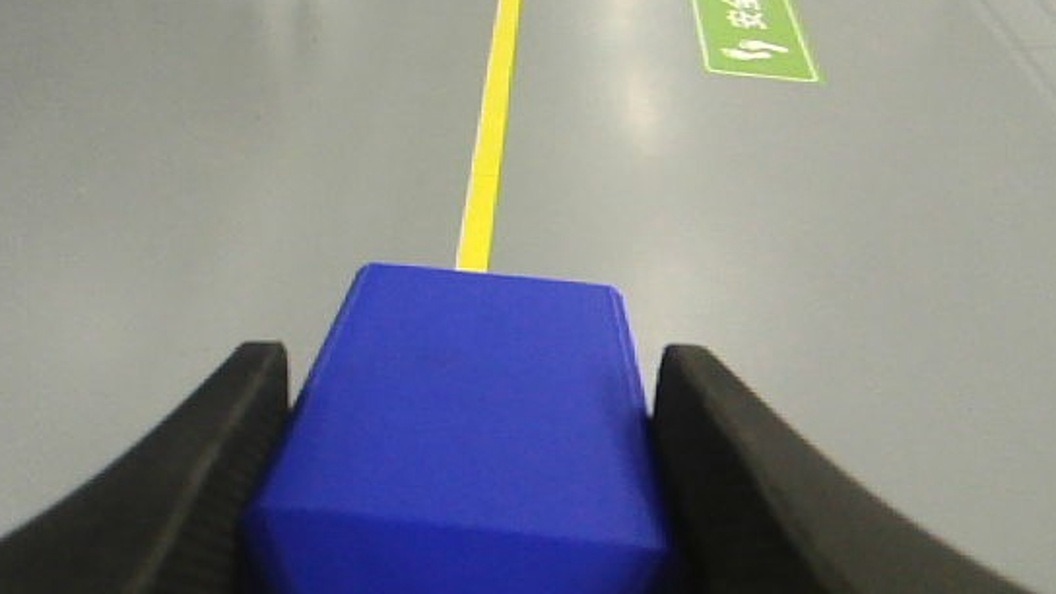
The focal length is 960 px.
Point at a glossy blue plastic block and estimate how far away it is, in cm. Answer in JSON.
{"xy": [453, 515], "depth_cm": 9.6}
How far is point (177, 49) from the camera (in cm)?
218.3
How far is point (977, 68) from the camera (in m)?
2.384
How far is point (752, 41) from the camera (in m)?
2.414
